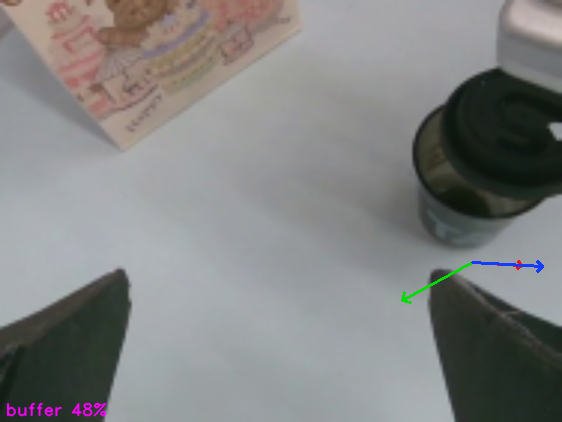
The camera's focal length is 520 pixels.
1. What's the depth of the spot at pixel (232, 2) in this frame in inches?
16.9
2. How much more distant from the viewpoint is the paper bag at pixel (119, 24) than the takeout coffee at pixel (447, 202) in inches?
2.8
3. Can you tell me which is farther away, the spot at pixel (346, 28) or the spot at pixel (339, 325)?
spot at pixel (346, 28)
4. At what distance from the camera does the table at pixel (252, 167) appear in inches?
17.6
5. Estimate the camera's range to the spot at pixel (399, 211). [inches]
16.2
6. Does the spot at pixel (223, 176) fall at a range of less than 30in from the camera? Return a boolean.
true
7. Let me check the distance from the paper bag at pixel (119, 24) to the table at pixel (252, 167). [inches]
6.0
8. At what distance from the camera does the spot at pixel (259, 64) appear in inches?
19.4
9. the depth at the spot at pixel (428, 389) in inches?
13.9
